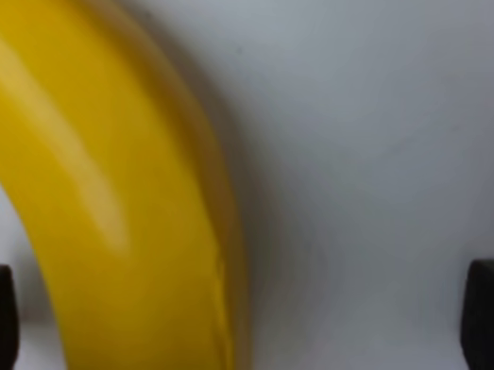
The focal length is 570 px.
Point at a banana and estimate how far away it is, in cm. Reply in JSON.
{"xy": [99, 147], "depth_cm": 9.1}
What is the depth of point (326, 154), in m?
0.123
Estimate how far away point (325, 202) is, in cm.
12.4
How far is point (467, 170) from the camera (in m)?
0.123
